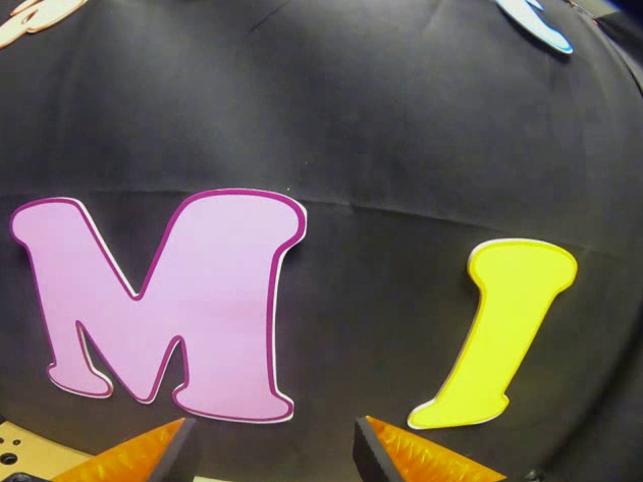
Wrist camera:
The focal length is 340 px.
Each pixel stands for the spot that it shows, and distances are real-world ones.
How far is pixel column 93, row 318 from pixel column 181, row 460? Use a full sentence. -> The distance separating pixel column 93, row 318 and pixel column 181, row 460 is roughly 10.9 in.
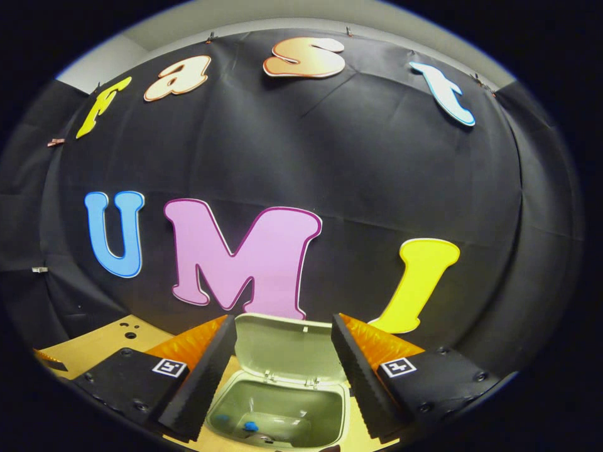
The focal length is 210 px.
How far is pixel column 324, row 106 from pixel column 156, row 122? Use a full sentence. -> The distance separating pixel column 324, row 106 and pixel column 156, row 122 is roughly 16.4 in.
